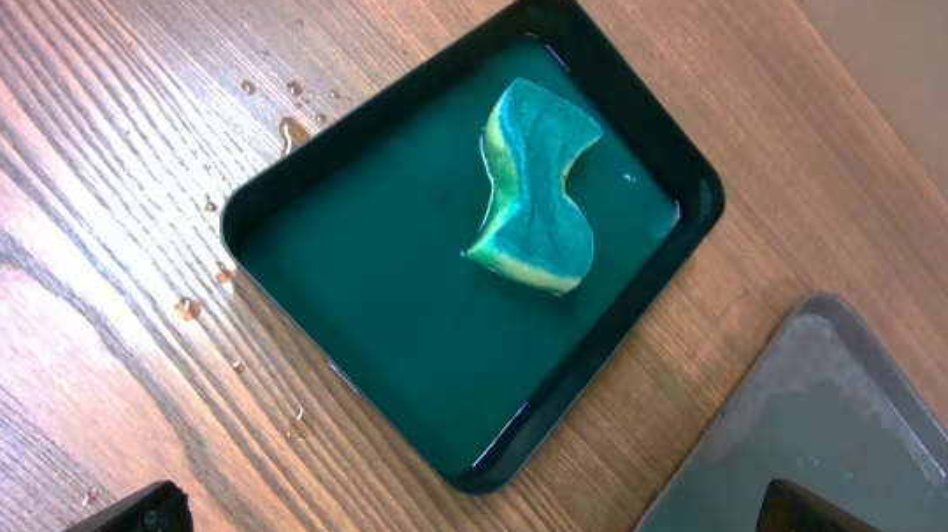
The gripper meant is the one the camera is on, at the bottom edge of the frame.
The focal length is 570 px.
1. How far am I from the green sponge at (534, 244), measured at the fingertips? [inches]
9.3
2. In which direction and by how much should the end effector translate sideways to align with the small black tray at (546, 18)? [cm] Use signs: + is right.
+4.5
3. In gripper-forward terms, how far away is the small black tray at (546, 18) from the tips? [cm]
33.7
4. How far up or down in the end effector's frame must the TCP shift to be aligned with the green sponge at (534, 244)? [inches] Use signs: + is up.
-1.4
